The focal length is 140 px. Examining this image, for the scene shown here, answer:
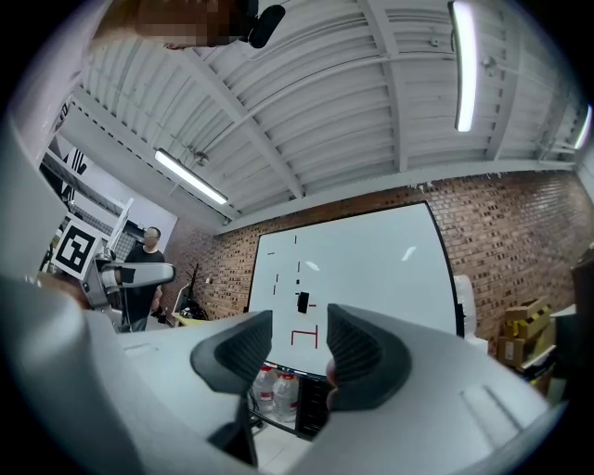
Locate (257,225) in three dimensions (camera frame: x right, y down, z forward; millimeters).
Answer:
(-717, -195, 2412)

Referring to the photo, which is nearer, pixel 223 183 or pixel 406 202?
pixel 406 202

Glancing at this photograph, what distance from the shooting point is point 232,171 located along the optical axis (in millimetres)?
1955

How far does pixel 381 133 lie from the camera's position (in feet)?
4.28

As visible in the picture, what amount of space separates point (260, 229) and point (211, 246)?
5.093 feet

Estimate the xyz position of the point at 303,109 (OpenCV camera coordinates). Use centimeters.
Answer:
(6.1, -135.4, 119.0)

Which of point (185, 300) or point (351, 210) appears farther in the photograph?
point (185, 300)

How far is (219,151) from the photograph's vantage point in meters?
1.63

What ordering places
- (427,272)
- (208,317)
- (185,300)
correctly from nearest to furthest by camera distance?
1. (427,272)
2. (208,317)
3. (185,300)

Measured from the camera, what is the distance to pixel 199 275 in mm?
2733

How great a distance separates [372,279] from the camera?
625mm

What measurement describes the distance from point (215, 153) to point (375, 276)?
2.32 metres

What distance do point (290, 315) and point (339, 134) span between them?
6.129 feet

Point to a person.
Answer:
[140,301]

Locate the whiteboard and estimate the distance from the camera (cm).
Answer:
[371, 270], 64.5 cm

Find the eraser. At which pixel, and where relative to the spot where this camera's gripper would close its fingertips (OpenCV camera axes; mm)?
[303, 301], offset (38, 299, 610)

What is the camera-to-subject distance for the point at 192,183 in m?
1.60

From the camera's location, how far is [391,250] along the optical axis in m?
0.64

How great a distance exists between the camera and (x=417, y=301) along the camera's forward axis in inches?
18.93

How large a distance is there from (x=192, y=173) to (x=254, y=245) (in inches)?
54.62
